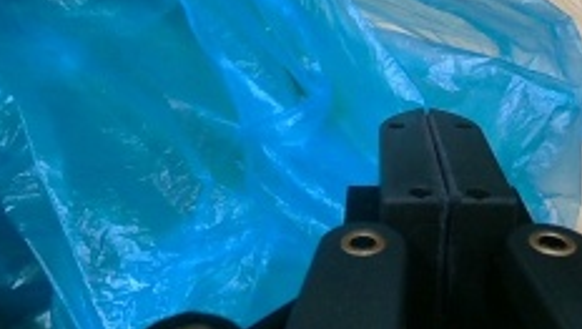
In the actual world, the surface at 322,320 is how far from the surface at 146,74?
0.163 m

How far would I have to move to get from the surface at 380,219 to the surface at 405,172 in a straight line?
0.010 m

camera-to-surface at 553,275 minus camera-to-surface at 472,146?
-0.030 m

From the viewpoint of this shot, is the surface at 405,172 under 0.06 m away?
No

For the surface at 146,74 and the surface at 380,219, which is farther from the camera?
The surface at 146,74

